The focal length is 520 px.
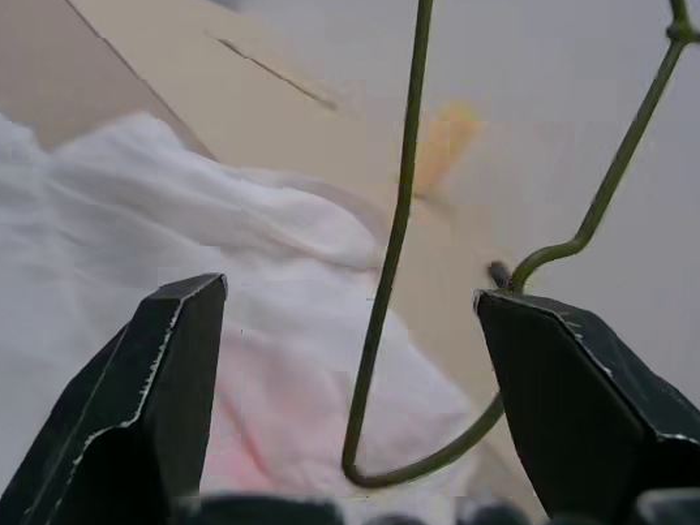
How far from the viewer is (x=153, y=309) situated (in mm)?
74

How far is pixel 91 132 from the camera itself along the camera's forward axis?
0.391 meters

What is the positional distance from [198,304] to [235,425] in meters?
0.190

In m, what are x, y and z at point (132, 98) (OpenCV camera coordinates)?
(-0.215, -0.162, 0.496)

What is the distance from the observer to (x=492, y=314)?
10.2 centimetres

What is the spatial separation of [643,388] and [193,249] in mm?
305

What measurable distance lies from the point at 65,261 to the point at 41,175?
81 millimetres

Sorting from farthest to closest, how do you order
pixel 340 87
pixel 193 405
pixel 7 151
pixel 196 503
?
1. pixel 340 87
2. pixel 7 151
3. pixel 193 405
4. pixel 196 503

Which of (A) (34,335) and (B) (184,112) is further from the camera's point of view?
(B) (184,112)

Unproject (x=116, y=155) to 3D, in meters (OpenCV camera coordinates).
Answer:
(-0.170, -0.078, 0.365)

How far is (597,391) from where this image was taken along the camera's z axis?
6.8 cm

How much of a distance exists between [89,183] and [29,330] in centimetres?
13.7

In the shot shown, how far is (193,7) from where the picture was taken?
34.34 inches

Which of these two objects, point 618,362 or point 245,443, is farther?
point 245,443

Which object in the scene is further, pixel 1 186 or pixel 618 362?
pixel 1 186

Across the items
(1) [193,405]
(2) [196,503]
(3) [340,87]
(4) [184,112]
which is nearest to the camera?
(2) [196,503]

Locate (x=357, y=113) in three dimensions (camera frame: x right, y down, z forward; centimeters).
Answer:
(1.1, -23.6, 82.4)

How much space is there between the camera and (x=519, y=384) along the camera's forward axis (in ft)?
0.295

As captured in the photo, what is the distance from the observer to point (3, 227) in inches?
10.35

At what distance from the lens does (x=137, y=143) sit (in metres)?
0.388

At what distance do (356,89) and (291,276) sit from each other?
52.7cm

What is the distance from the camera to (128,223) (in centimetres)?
31.9
